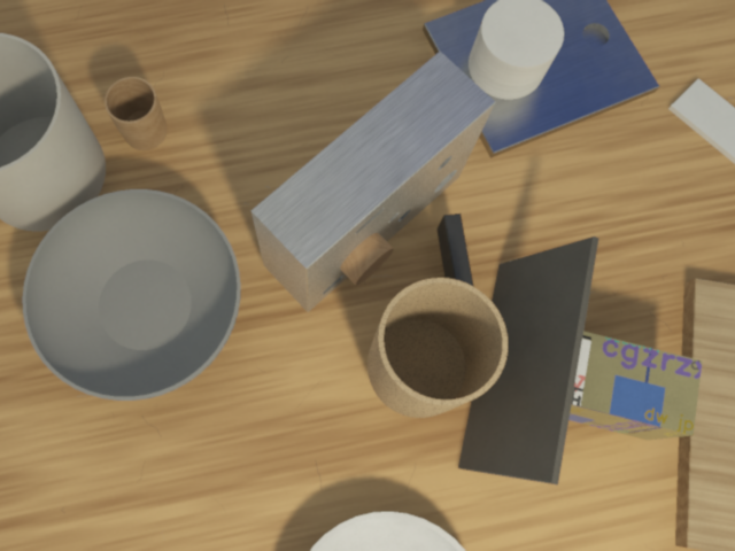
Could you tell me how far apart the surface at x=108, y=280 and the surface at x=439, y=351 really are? around 0.215m
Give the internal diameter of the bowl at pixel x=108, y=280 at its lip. around 0.124m
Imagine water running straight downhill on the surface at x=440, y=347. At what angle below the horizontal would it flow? around 0°
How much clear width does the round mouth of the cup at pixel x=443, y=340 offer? around 0.060m
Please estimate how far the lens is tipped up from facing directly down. around 16°
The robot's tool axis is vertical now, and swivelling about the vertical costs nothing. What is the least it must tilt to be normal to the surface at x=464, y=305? around 90°
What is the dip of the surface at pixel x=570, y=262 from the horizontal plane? around 69°
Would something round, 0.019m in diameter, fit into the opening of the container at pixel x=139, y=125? yes
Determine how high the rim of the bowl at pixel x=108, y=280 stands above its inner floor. around 0.035m
